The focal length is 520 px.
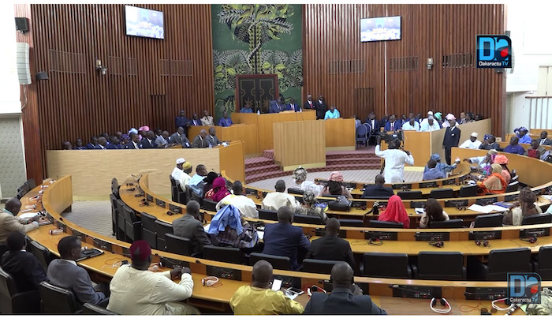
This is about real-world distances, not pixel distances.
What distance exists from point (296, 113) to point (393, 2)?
5.13 meters

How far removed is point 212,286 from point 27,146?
28.1ft

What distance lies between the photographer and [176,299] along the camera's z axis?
4000 mm

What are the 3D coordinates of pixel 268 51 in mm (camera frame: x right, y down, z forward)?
(-258, -3698, 18062)

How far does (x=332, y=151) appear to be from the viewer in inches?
620

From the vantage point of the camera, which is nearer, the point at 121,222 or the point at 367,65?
the point at 121,222

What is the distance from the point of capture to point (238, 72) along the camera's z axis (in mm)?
17859

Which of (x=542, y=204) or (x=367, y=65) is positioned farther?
(x=367, y=65)

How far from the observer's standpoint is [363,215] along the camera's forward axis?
7.03 meters

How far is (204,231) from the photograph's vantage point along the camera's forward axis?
5590 mm

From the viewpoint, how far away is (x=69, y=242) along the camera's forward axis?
4379 mm

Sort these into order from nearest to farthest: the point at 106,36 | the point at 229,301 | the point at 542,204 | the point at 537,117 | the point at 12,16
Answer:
the point at 229,301, the point at 542,204, the point at 12,16, the point at 106,36, the point at 537,117

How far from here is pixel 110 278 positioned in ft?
16.4

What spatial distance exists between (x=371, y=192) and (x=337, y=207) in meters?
0.79

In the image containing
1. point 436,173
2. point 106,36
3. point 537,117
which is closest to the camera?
point 436,173

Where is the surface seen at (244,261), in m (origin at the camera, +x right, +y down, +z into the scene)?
(-0.34, 1.12, 5.70)

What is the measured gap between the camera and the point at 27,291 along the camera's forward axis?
475cm

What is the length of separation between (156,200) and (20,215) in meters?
1.86

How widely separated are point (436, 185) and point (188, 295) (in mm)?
6069

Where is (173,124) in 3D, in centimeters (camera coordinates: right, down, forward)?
(-314, -107, 1612)

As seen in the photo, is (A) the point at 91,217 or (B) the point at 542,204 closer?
(B) the point at 542,204

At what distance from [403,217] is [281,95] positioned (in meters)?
12.1

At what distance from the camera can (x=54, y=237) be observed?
609 cm
